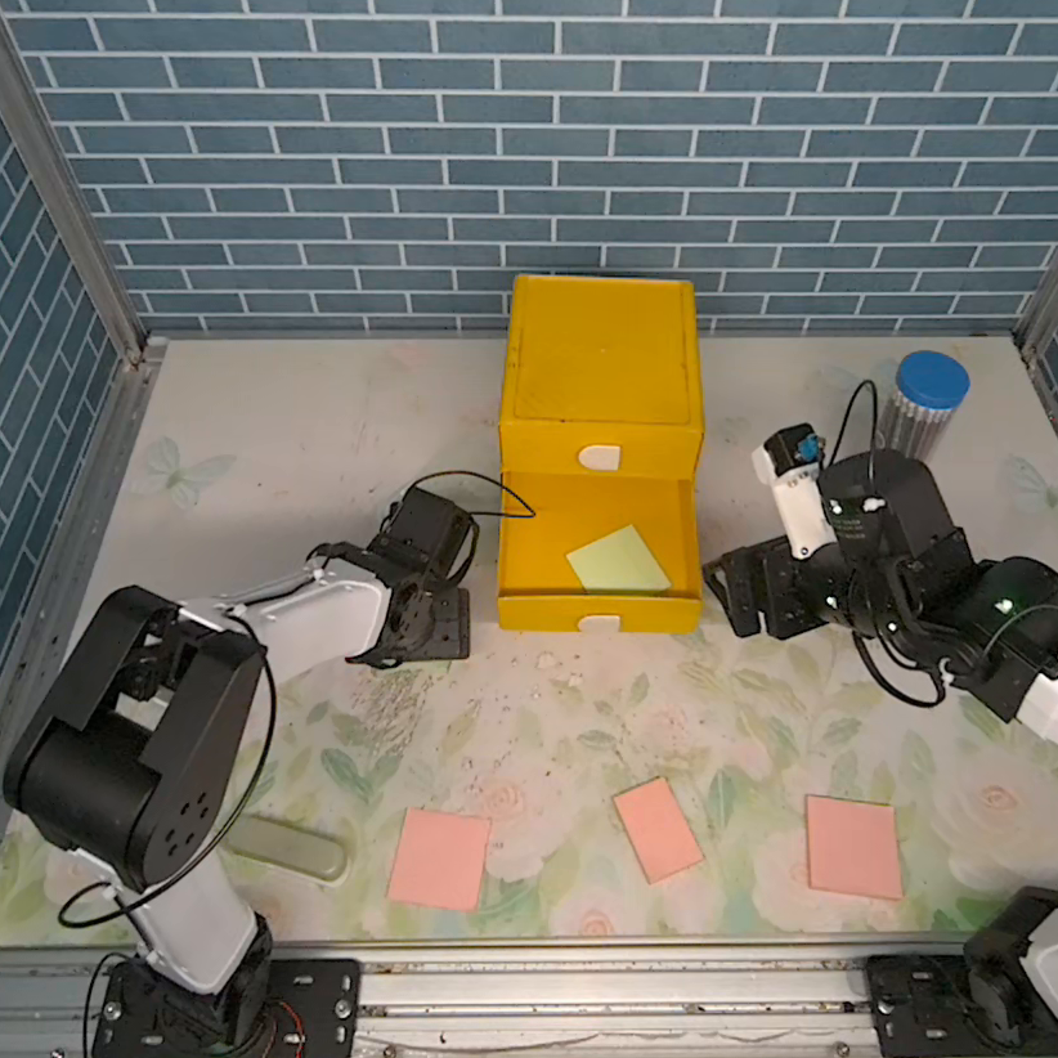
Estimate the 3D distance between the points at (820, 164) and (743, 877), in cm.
74.6
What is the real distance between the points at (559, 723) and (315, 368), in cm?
56.5
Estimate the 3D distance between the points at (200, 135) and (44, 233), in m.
0.216
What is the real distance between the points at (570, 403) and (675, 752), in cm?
34.3
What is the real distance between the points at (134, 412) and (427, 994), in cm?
75.8
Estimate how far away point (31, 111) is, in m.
0.992
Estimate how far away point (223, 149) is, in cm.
106.0
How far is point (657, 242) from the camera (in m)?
1.159
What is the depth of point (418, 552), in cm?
76.8
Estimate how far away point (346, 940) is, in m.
0.790
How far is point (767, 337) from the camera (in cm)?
126.9
